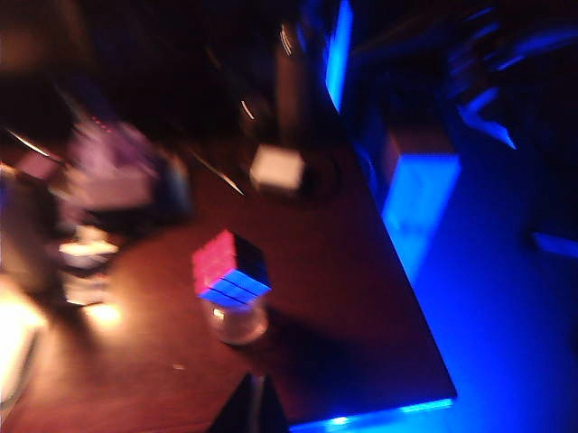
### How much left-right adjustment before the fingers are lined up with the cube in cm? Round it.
6 cm left.

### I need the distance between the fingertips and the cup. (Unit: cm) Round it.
Around 41 cm.

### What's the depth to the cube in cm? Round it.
Around 43 cm.

